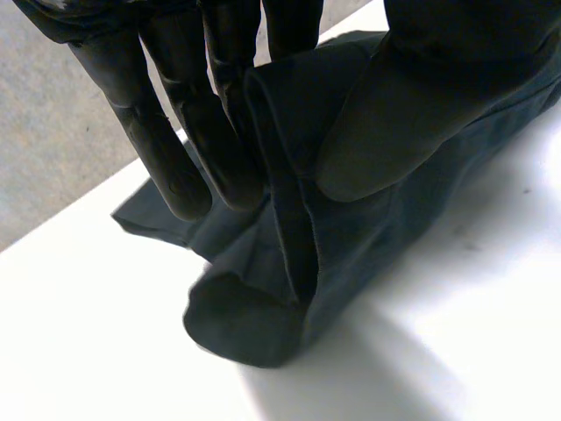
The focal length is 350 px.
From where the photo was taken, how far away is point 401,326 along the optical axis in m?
0.315

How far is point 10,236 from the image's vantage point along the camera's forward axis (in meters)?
0.671

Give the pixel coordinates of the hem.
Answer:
(289, 254)

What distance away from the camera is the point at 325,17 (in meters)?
0.833

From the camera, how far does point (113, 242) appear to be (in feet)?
1.727

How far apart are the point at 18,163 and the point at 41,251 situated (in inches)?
7.22

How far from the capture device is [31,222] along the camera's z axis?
2.234ft

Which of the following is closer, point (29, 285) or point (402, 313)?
point (402, 313)

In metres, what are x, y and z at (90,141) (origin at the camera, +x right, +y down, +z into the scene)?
(-0.381, -0.144, 0.684)

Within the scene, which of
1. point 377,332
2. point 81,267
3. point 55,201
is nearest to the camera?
point 377,332

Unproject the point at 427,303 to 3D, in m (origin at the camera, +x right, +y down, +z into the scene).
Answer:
(0.137, 0.085, 0.322)

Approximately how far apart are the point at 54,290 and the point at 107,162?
31.3 centimetres

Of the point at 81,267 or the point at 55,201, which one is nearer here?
the point at 81,267

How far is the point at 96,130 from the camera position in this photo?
2.238 ft

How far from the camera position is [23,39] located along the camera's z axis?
1.918 ft

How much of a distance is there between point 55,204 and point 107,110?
8.61 inches

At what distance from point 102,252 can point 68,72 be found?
1.180 ft

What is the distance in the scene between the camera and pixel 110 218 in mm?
584
